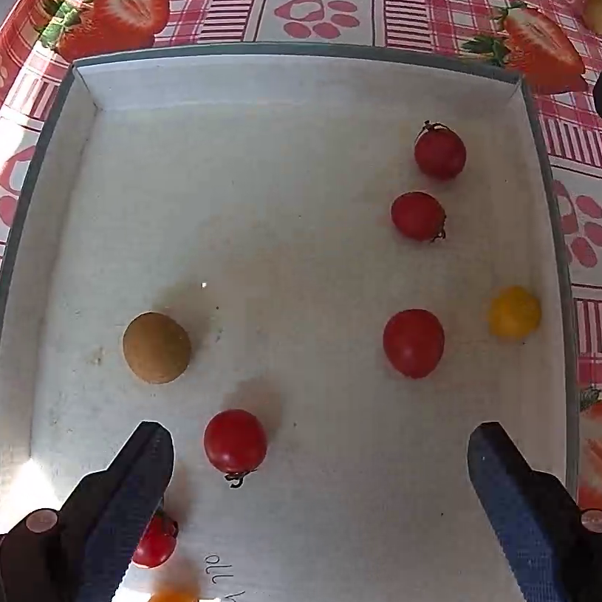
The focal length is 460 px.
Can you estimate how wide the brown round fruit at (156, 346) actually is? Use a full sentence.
The width across the brown round fruit at (156, 346) works out to 2.6 cm.

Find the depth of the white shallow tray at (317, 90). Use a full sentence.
Seen from the camera, the white shallow tray at (317, 90) lies at a depth of 19.2 cm.

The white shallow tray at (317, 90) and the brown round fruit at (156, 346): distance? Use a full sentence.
A straight line from the white shallow tray at (317, 90) to the brown round fruit at (156, 346) would be 13.2 cm long.

